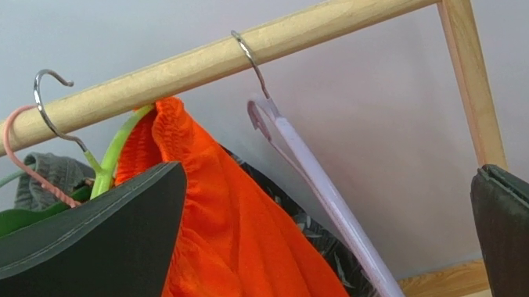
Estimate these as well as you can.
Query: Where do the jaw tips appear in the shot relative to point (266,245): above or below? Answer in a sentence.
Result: In the shot, the jaw tips are above point (266,245).
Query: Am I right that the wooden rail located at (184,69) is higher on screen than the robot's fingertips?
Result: Yes.
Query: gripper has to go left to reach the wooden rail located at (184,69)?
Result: Yes
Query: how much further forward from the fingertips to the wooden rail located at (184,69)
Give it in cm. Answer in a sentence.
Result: For the fingertips to be even with the wooden rail located at (184,69), the arm must advance 18.8 centimetres.
